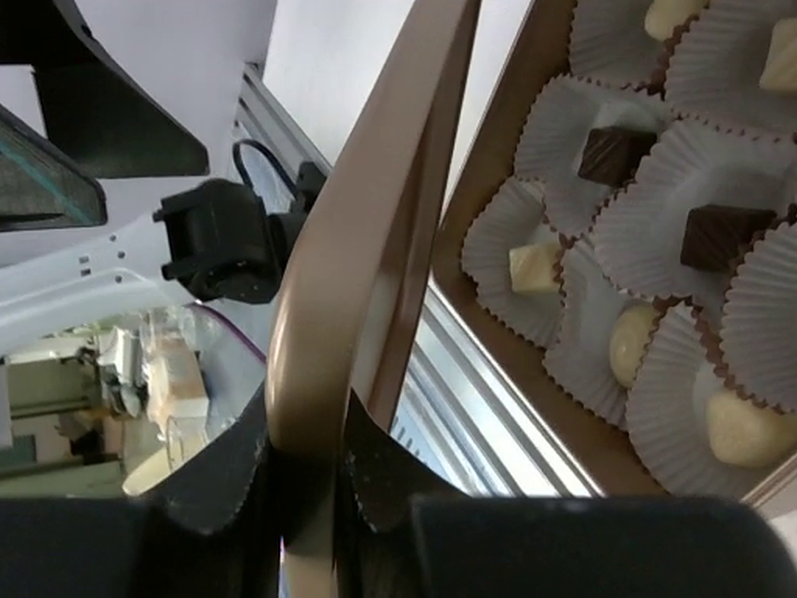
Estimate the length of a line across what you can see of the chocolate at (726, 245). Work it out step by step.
Actual size ≈ 2.5 cm
Endpoints: (724, 271), (731, 207)
Size in pixels = √((731 − 724)² + (271 − 207)²) = 64 px
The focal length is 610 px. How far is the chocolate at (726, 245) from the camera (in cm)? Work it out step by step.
Distance = focal length × actual size ÷ size in pixels = 610 × 2.5 ÷ 64 = 23.8 cm
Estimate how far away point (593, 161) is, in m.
0.282
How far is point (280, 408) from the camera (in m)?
0.087
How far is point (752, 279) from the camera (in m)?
0.215
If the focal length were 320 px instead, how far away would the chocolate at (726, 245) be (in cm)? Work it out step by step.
Distance = focal length × actual size ÷ size in pixels = 320 × 2.5 ÷ 64 = 12.5 cm
